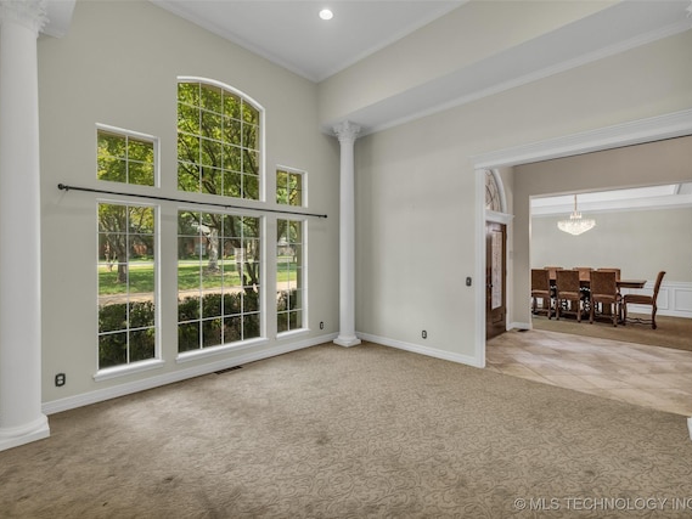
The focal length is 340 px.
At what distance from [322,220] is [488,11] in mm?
3239

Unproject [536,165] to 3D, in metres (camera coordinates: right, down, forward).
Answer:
(3.74, -1.83, 6.56)

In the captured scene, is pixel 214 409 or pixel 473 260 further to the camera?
pixel 473 260

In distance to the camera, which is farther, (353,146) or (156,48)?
(353,146)

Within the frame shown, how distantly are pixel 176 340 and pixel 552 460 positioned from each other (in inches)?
143

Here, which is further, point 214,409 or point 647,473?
point 214,409

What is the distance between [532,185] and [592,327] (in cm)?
306

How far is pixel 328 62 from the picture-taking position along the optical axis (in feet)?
15.6

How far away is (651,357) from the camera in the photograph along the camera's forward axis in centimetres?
465

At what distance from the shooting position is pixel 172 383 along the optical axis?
12.1ft

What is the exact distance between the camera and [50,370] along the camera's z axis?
2.96 metres

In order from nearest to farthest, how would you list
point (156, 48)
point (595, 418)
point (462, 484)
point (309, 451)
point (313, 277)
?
point (462, 484)
point (309, 451)
point (595, 418)
point (156, 48)
point (313, 277)

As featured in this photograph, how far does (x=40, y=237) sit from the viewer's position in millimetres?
2870

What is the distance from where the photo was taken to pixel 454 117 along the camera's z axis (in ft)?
14.6

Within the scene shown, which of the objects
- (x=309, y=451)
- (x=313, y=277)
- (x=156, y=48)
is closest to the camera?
(x=309, y=451)

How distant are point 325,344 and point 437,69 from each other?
402cm

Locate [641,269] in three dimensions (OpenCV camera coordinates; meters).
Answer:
(7.62, 0.25, 8.63)

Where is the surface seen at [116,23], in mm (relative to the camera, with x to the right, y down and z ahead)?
(-2251, -2315, 3318)

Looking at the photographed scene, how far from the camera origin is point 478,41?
3.44 meters

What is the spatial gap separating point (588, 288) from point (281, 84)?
7.59 m

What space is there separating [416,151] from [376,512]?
14.1 ft

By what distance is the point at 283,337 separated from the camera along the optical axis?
483 cm

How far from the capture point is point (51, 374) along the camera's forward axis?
2964mm
